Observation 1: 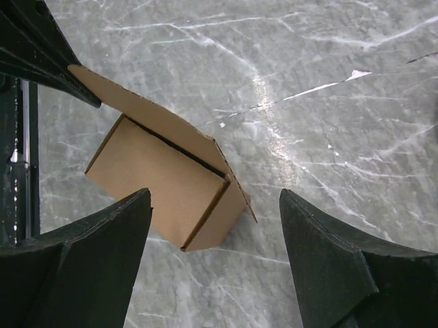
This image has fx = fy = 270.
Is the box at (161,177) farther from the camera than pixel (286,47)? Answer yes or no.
no
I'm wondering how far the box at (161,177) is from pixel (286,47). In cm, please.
23.0 cm
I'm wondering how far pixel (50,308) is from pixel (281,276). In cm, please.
23.3 cm
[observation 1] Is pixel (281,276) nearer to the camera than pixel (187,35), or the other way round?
pixel (281,276)
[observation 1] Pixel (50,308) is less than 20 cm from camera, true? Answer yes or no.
yes
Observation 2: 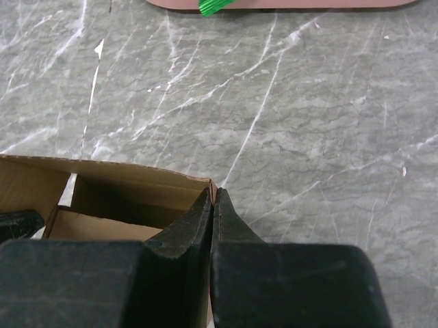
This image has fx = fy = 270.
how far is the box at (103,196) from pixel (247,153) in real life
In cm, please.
14.3 cm
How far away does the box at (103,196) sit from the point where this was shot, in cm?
20.6 cm
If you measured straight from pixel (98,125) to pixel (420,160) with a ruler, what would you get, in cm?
34.0 cm
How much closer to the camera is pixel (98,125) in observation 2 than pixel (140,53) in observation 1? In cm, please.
7.0 cm
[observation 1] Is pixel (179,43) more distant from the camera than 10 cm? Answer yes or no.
yes
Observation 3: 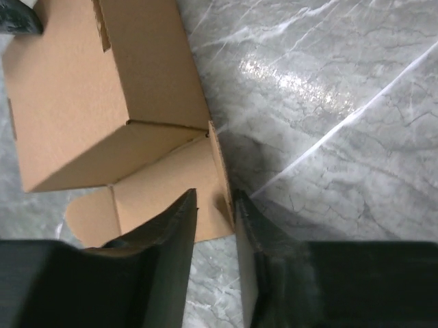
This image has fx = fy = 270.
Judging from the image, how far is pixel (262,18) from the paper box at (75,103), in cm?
10.5 cm
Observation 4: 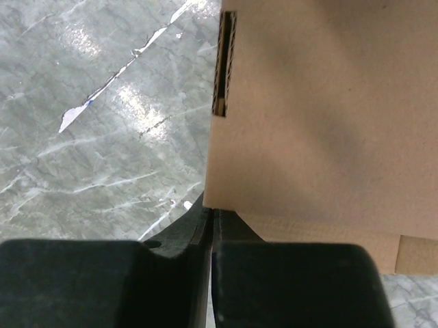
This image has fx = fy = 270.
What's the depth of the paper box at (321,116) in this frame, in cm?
8.9 cm
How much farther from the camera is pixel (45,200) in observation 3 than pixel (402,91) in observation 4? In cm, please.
20.2 cm
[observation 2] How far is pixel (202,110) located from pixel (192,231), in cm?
22.3 cm
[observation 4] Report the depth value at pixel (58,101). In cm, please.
15.6 cm
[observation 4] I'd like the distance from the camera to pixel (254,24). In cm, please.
8.4 cm
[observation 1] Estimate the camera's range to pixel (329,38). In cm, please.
31.7 cm
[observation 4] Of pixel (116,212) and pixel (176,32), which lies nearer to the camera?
pixel (176,32)
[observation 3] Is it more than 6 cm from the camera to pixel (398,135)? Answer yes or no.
yes
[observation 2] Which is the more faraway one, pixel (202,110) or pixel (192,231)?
pixel (202,110)
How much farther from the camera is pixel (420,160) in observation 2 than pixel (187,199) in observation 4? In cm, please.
10.1 cm
